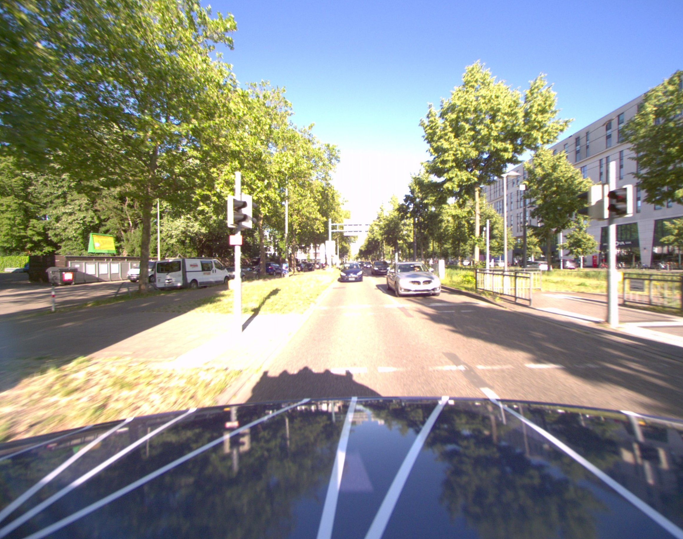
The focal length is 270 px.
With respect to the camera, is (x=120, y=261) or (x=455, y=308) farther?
(x=120, y=261)

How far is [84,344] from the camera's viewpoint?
5735 mm

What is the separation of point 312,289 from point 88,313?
8786mm

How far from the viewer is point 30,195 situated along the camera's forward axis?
35.6 m

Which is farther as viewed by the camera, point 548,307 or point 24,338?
point 548,307

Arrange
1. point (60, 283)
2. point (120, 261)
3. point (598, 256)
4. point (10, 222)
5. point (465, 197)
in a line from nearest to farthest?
1. point (465, 197)
2. point (60, 283)
3. point (120, 261)
4. point (10, 222)
5. point (598, 256)

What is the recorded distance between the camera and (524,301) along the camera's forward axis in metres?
8.72

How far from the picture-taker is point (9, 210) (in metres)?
32.5

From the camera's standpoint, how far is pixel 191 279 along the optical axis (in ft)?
51.3

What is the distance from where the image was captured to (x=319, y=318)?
8091 mm

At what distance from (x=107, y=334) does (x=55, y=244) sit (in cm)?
4868

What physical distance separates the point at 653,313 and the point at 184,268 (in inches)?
743

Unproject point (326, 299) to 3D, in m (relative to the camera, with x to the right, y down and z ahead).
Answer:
(-0.62, 1.34, 12.27)

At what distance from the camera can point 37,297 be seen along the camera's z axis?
53.0 feet

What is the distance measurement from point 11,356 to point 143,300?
747cm

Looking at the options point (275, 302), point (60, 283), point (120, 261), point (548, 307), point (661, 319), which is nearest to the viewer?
point (661, 319)

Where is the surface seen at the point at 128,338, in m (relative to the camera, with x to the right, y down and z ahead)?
(-4.64, 1.50, 6.22)

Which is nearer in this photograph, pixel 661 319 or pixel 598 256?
pixel 661 319

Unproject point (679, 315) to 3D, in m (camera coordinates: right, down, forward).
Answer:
(8.36, 1.15, 6.21)

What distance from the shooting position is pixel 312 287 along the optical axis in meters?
15.9

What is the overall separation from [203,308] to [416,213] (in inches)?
746

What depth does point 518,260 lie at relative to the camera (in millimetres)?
58537

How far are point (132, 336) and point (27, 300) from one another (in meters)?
14.1
